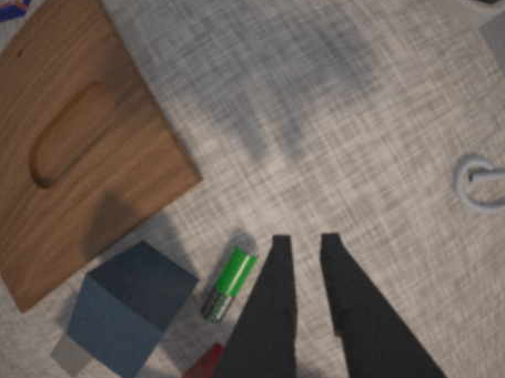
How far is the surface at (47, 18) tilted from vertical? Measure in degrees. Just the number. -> 90
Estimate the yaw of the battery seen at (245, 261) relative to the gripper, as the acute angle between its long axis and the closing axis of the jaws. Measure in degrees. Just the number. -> 60
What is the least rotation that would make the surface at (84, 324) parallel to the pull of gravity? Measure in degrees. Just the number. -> 90
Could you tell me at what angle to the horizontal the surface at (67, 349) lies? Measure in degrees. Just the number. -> 0
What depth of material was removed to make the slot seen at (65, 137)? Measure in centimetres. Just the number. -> 0.9
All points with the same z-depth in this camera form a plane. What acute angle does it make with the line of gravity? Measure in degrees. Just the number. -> 82
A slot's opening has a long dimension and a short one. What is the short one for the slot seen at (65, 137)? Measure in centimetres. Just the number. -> 3.8
